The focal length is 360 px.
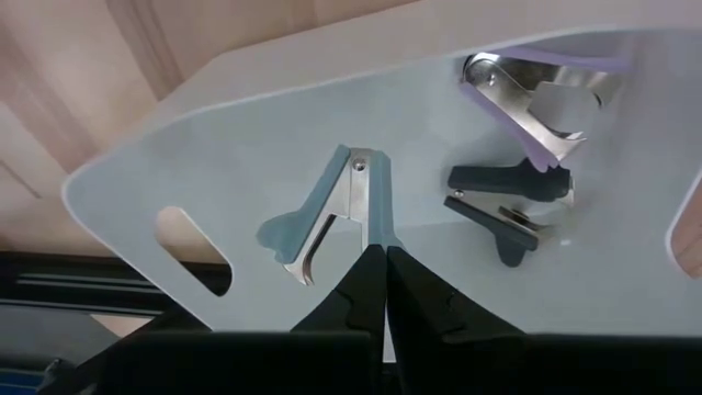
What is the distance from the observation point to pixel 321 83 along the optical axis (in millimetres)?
95

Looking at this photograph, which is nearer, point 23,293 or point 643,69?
point 643,69

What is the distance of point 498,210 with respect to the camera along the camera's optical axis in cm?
17.4

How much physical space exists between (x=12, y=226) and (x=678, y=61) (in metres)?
0.43

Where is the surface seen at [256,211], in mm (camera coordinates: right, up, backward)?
(-53, -6, -197)

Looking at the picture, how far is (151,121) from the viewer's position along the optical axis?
0.360 feet

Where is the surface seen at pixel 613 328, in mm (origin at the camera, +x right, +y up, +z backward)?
(105, -52, -142)

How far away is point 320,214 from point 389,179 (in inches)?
1.14

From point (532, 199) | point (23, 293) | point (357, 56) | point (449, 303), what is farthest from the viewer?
point (23, 293)

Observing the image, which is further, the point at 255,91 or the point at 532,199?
the point at 532,199

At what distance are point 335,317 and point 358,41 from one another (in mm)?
87

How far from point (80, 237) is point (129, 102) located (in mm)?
167

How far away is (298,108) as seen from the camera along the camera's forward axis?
166 mm

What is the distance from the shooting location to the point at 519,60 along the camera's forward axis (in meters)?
0.13

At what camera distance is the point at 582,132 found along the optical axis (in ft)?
0.48

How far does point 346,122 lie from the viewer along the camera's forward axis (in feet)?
0.56

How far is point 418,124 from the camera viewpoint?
16.5cm
